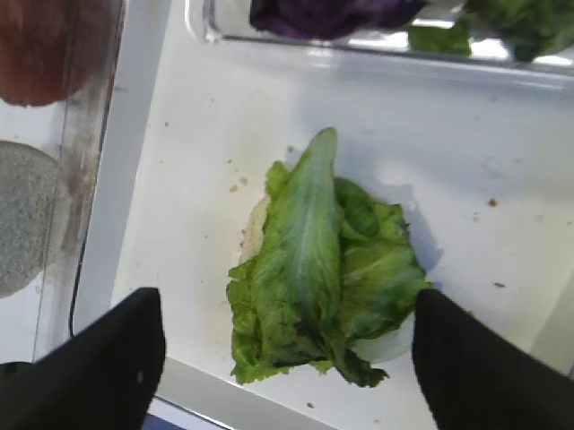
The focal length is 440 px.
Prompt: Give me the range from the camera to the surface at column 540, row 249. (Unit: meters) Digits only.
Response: 0.214

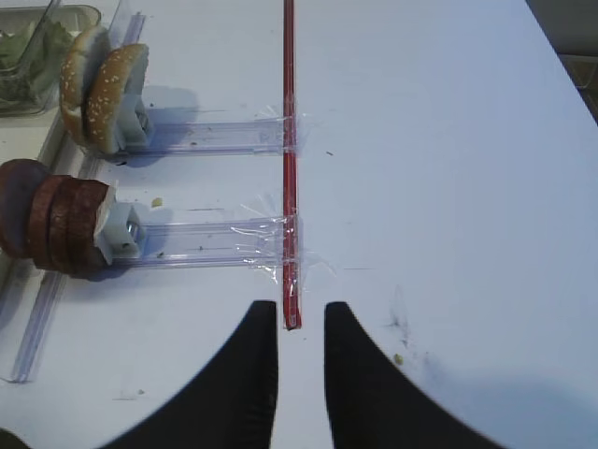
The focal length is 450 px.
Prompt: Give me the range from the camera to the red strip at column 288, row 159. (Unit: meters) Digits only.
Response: 0.382

